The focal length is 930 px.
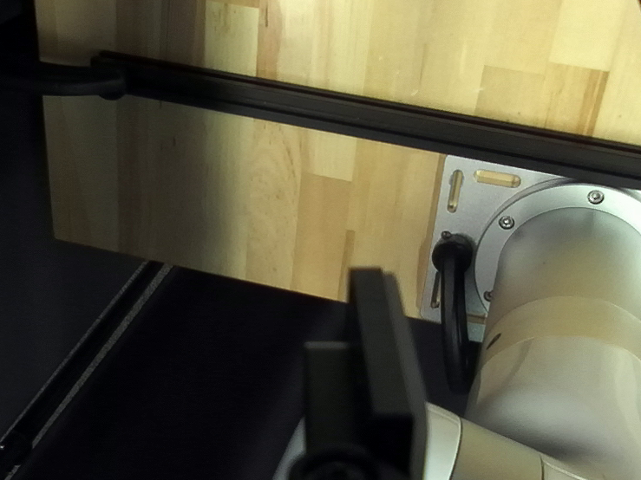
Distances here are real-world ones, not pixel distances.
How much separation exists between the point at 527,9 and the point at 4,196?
0.454 m

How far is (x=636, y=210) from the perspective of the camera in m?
0.555

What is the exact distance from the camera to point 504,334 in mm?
468

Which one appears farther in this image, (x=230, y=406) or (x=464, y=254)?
(x=230, y=406)

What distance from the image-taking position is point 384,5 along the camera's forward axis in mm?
558

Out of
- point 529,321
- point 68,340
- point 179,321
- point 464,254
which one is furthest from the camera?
point 179,321

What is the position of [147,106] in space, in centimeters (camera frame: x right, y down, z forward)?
(-11.8, -9.0, 62.9)

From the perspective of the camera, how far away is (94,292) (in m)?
0.992

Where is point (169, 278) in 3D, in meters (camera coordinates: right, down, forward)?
(-0.187, 0.048, 1.133)

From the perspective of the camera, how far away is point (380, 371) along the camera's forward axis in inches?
4.54

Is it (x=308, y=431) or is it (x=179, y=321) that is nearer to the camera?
(x=308, y=431)

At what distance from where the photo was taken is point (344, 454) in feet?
0.346

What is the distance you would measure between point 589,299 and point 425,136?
6.36 inches

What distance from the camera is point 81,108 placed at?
0.643 m

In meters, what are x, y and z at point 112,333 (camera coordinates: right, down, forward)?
(-0.235, 0.105, 1.027)

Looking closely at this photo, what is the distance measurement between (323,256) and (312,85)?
124 mm

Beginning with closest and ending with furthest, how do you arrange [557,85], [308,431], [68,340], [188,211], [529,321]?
1. [308,431]
2. [529,321]
3. [557,85]
4. [188,211]
5. [68,340]

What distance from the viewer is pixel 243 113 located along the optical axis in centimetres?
59.9

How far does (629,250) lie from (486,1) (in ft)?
0.535

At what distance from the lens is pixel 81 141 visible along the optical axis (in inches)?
25.85

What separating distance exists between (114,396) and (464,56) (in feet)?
1.891

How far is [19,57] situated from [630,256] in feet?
1.283

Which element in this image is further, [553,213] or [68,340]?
[68,340]
